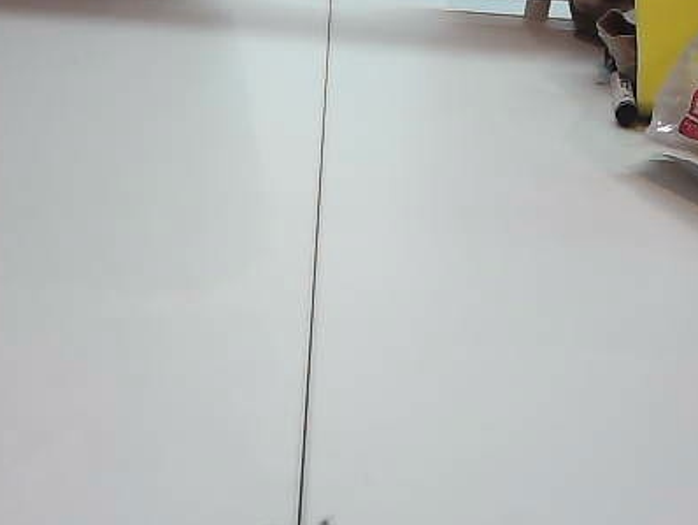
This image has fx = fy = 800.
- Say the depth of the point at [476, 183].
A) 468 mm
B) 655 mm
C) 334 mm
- A
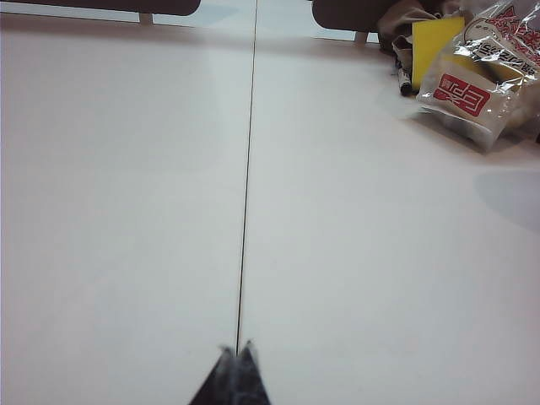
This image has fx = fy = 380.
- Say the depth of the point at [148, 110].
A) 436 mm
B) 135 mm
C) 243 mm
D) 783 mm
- A
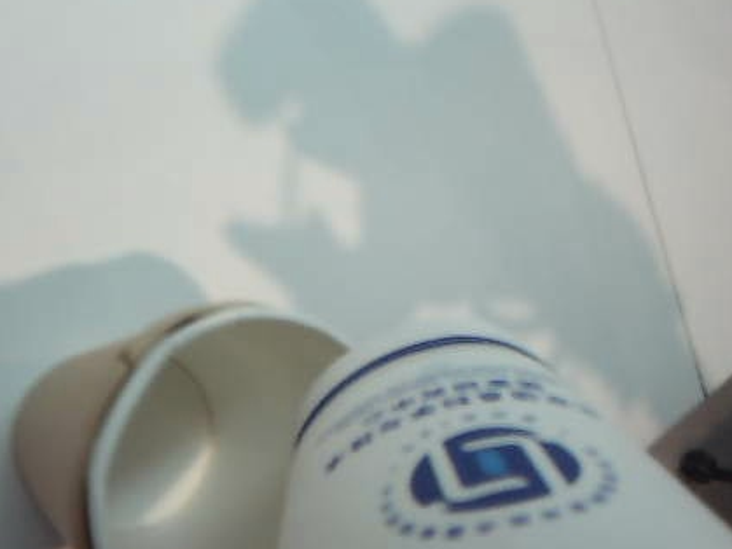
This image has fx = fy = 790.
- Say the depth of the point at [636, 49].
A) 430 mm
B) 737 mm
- A
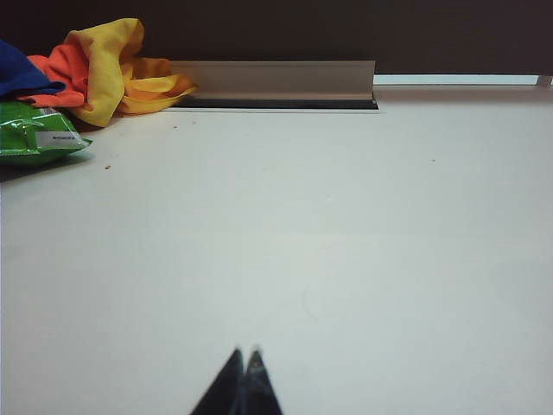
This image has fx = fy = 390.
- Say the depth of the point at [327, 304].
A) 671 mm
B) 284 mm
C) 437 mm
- B
